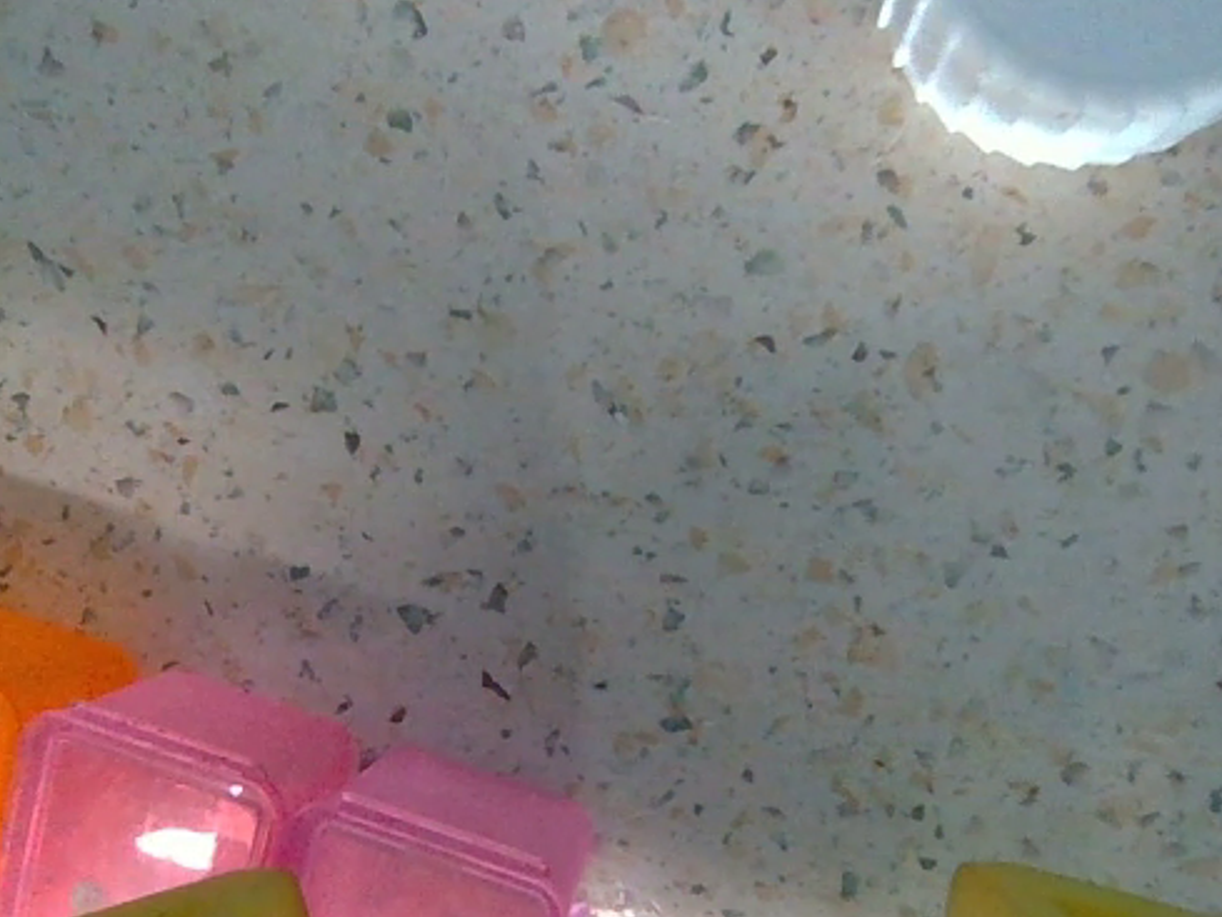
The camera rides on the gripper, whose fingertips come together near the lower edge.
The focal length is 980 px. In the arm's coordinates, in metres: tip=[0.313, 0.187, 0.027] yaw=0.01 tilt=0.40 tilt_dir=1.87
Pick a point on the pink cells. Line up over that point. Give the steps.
Pink cells: pixel (178, 803)
Where the gripper would land: (638, 844)
Error right in the picture ≈ -0.044 m
Error up in the picture ≈ 0.009 m
Picture right, in the arm's axes = (cos(yaw), sin(yaw)) = (cos(0.01), sin(0.01)) = (1.000, 0.010)
Picture up, in the arm's axes = (-sin(yaw), cos(yaw)) = (-0.010, 1.000)
Move = error right × picture right + error up × picture up = -0.044 × (1.000, 0.010) + 0.009 × (-0.010, 1.000) = (-0.044, 0.009) m
Target = tip + move = (0.313, 0.187) + (-0.044, 0.009) = (0.269, 0.196) m
Distance to move = √((-0.044)² + 0.009²) = 0.045 m
Lined up before moving (within 0.02 m)? 0.045 ≥ 0.02, so no
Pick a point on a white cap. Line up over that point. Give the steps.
White cap: pixel (1103, 28)
Where the gripper would land: (638, 844)
Error right in the picture ≈ 0.042 m
Error up in the picture ≈ 0.080 m
Picture right, in the arm's axes = (cos(yaw), sin(yaw)) = (cos(0.01), sin(0.01)) = (1.000, 0.010)
Picture up, in the arm's axes = (-sin(yaw), cos(yaw)) = (-0.010, 1.000)
Move = error right × picture right + error up × picture up = 0.042 × (1.000, 0.010) + 0.080 × (-0.010, 1.000) = (0.041, 0.080) m
Target = tip + move = (0.313, 0.187) + (0.041, 0.080) = (0.354, 0.267) m
Distance to move = √(0.041² + 0.080²) = 0.090 m
Lined up before moving (within 0.02 m)? 0.090 ≥ 0.02, so no
